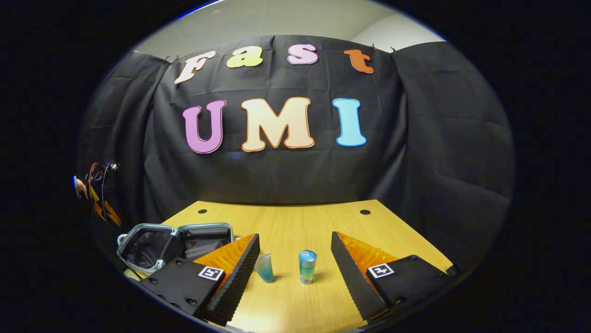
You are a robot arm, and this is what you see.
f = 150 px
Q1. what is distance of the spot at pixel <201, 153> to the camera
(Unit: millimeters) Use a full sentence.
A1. Measured from the camera, the spot at pixel <201, 153> is 714 mm away.

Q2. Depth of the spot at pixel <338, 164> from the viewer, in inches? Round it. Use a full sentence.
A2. Measured from the camera, the spot at pixel <338, 164> is 30 in away.

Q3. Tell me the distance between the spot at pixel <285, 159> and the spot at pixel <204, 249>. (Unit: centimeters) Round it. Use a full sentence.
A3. Going straight from the spot at pixel <285, 159> to the spot at pixel <204, 249> covers 60 cm.

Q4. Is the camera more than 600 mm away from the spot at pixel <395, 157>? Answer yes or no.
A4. Yes

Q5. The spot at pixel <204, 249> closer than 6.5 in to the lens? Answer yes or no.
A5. No

